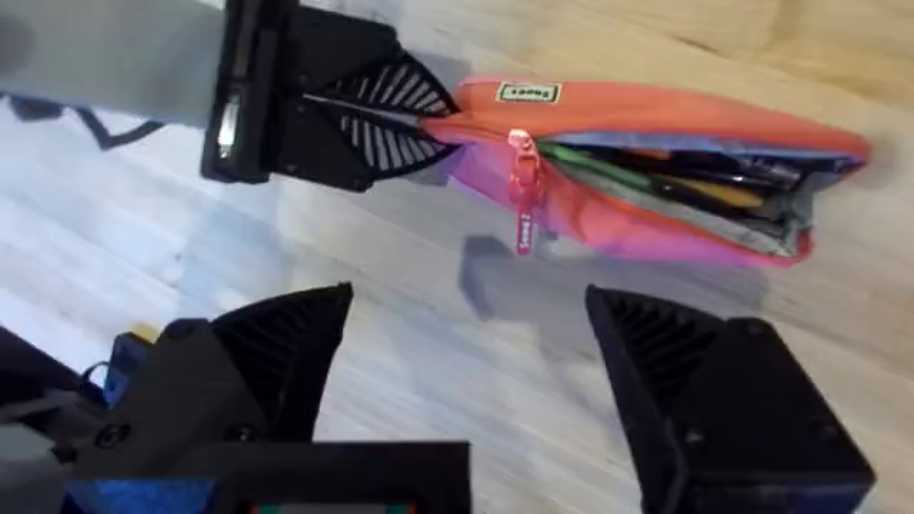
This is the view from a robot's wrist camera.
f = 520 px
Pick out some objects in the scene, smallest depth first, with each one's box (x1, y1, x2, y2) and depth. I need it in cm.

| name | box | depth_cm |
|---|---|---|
| green pencil | [537, 141, 653, 193] | 28.2 |
| yellow pencil | [663, 176, 764, 208] | 29.1 |

